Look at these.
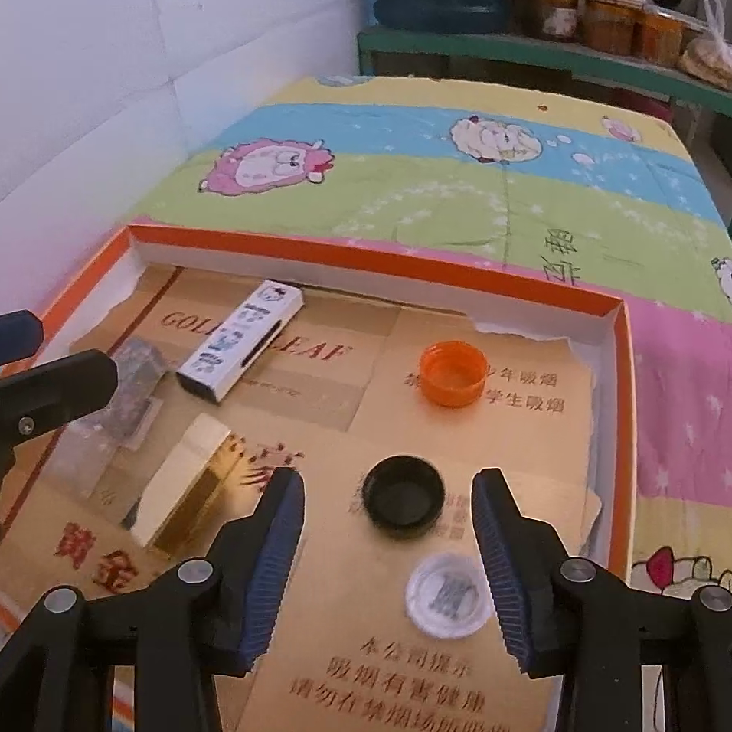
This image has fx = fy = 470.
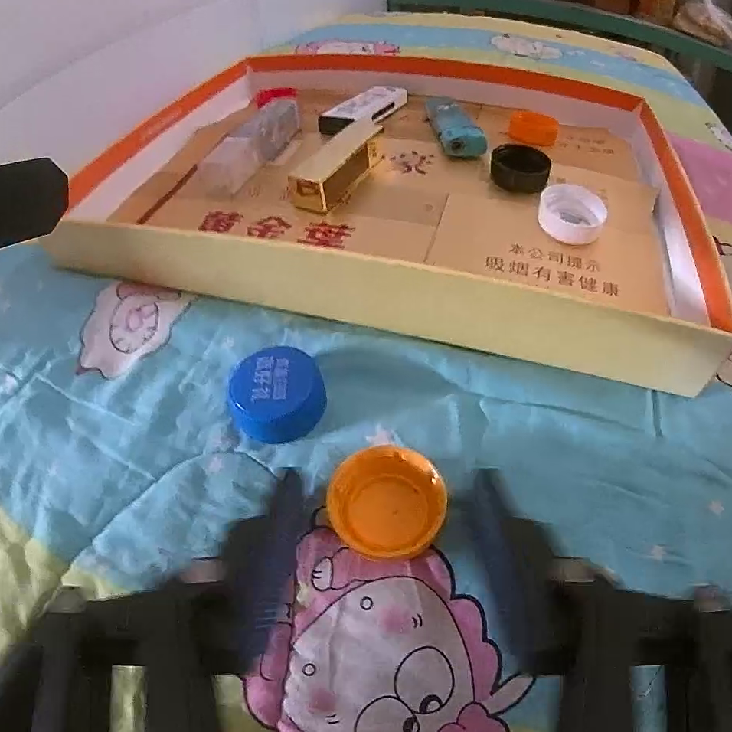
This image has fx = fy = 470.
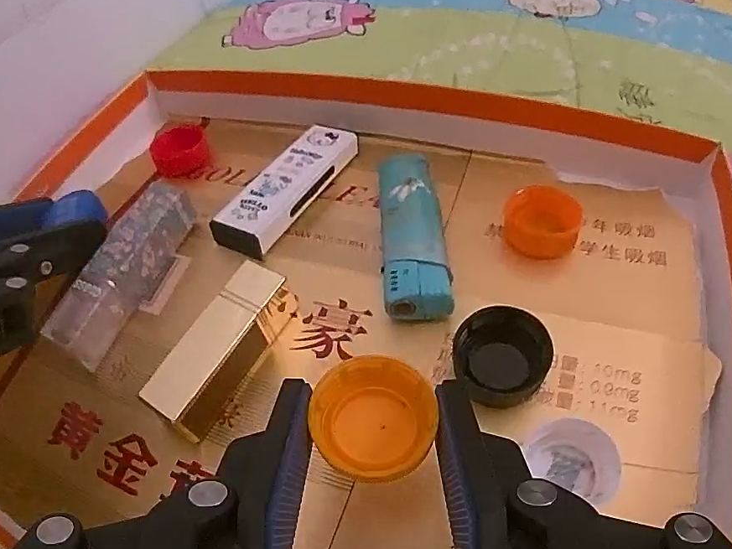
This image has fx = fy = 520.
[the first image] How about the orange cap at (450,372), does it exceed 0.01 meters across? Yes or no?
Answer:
yes
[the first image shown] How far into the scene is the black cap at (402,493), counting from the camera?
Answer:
approx. 0.170 meters
